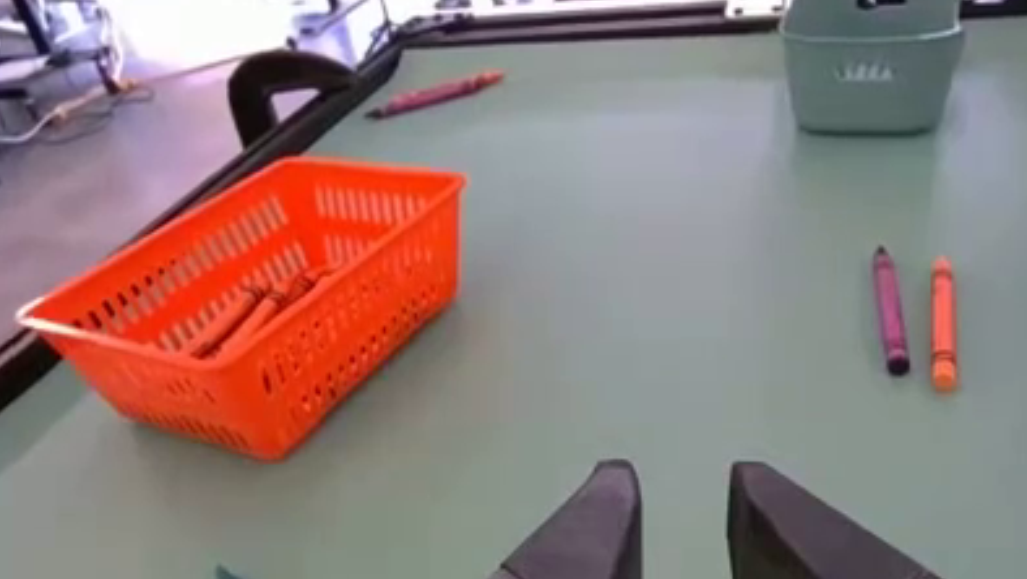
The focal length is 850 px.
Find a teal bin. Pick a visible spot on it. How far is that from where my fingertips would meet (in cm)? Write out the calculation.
Where the fingertips would meet: pixel (683, 504), depth ≈ 11.0 cm
Teal bin: pixel (871, 84), depth ≈ 52.3 cm
Ahead = object depth - fingertip depth = 52.3 - 11.0 = 41.3 cm
Right of the fingertips ≈ 15.6 cm
Down from the fingertips ≈ -18.8 cm
Distance = sqrt(ahead^2 + right^2 + down^2) = sqrt(41.3^2 + 15.6^2 + (-18.8)^2) = 48.0 cm
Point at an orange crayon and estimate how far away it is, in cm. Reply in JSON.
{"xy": [942, 262], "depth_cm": 39.2}
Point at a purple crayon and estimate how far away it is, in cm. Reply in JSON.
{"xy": [890, 306], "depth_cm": 36.9}
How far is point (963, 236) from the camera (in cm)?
43.1
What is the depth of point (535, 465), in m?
0.325
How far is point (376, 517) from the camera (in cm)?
31.0
